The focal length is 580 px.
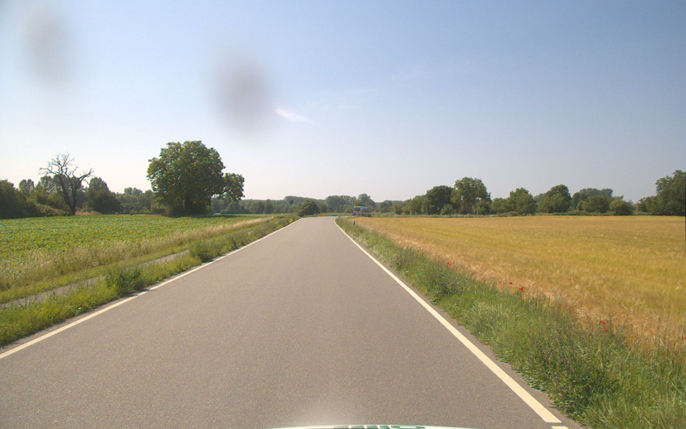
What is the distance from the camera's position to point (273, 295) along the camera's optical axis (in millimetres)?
10733

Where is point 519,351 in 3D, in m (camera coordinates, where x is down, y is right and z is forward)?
(1.42, 1.81, 6.13)

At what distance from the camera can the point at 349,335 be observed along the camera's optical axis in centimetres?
732

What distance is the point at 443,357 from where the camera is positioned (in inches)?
247

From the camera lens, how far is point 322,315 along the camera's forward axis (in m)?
8.70

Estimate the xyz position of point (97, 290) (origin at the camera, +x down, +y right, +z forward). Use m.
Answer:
(1.40, -4.68, 10.76)

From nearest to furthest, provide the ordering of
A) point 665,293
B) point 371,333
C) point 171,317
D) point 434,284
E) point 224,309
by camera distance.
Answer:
point 371,333 → point 171,317 → point 224,309 → point 434,284 → point 665,293

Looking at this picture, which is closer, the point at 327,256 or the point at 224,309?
the point at 224,309

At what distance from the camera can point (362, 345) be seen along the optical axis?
22.3 feet

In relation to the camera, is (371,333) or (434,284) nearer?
(371,333)

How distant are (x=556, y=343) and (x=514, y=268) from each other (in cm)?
1257

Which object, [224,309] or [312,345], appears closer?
[312,345]

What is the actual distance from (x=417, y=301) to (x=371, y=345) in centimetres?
357

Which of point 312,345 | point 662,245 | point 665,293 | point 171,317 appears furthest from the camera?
point 662,245

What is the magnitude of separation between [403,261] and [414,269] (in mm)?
1271

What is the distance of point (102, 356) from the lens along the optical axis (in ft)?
20.8

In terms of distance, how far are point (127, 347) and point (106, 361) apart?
71 cm

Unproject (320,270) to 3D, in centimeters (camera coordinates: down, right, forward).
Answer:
(152, -76, 1560)

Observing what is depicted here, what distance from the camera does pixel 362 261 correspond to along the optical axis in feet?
62.3

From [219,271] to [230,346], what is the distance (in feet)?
29.3

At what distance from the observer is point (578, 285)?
43.3ft

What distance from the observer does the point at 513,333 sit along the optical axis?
6512 mm

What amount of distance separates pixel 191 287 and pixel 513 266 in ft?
32.8
